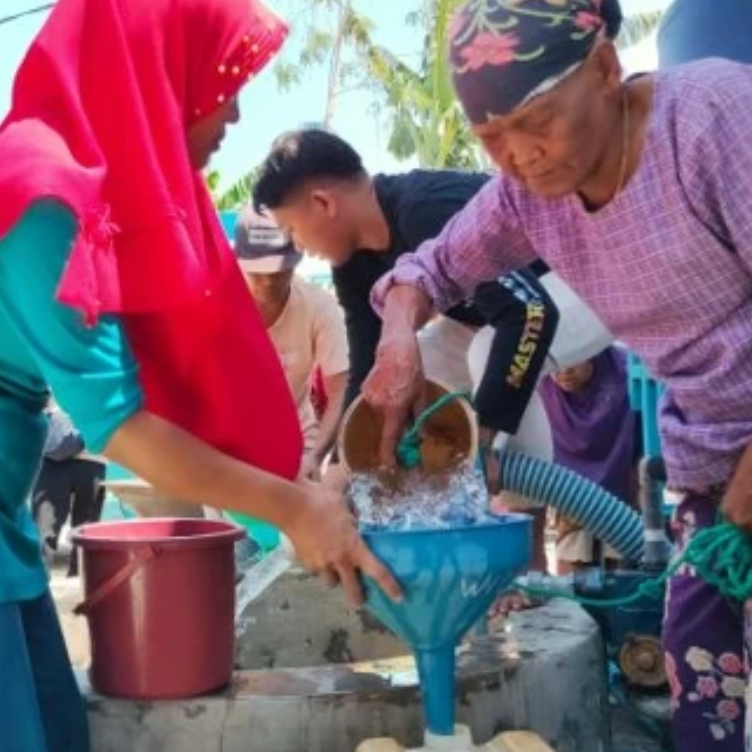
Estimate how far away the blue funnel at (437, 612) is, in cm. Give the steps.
Edge pixels: (446, 526), (446, 735)
Physical span ≈ 33.6 cm
Span in pixels = 735 − 526 = 209 px
Focal length ≈ 1200 px
Depth = focal length × physical span ÷ span in pixels = 1200 × 33.6 ÷ 209 = 192.9 cm
